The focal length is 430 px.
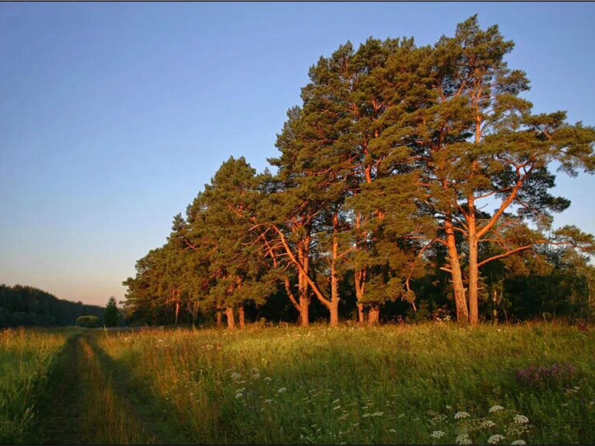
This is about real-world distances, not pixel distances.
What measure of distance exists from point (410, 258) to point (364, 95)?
29.8 ft

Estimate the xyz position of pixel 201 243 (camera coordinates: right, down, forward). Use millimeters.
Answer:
(-9922, 2123, 44578)

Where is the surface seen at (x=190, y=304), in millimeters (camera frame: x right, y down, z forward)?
(-17562, 13294, 70748)

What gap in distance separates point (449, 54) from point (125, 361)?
20.1 m

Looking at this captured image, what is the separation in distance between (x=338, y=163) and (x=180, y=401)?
18.2m

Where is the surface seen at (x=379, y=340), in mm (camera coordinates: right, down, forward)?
(2614, 3724, 13630)

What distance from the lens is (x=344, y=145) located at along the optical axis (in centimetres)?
2373

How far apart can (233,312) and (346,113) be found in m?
25.7

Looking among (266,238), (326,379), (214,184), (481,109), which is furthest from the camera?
(214,184)

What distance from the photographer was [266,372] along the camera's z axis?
989 centimetres

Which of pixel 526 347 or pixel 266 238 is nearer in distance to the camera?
pixel 526 347

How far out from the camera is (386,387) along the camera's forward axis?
7.60 m

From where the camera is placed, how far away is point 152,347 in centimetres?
1667

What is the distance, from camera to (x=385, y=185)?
21.5 m

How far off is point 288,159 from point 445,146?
1073cm

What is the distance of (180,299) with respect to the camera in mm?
63209

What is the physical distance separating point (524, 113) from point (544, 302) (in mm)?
27507

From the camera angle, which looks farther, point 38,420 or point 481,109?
point 481,109

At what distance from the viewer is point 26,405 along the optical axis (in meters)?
7.73

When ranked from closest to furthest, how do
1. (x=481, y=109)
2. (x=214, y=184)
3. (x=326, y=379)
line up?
(x=326, y=379) < (x=481, y=109) < (x=214, y=184)

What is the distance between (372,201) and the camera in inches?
827

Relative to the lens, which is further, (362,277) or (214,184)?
(214,184)

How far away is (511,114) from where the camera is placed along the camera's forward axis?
64.0ft
